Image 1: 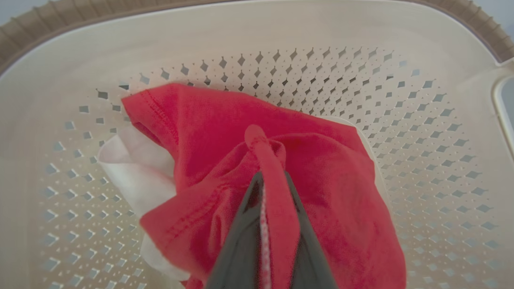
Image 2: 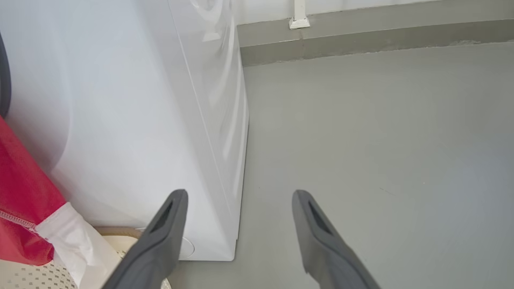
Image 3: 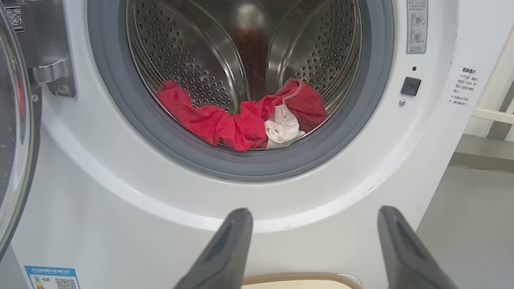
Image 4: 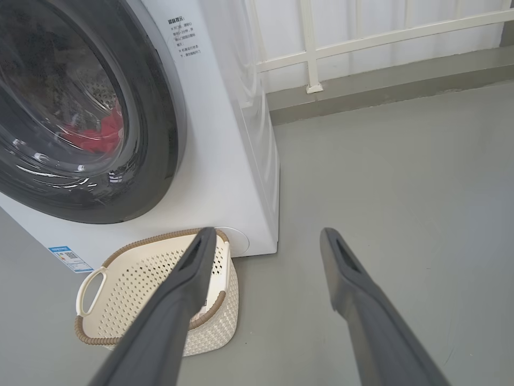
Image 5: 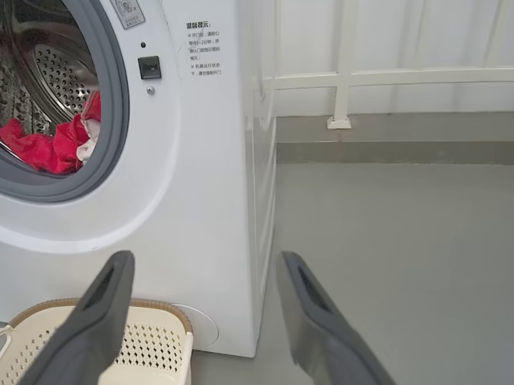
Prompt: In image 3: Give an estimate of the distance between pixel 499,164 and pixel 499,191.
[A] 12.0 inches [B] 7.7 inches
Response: [B] 7.7 inches

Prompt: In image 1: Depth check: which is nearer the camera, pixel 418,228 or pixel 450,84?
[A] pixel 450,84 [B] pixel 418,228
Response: [A] pixel 450,84

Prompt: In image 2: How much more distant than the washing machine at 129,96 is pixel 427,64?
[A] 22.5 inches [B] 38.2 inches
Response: [A] 22.5 inches

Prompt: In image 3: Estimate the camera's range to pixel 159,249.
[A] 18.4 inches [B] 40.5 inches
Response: [A] 18.4 inches

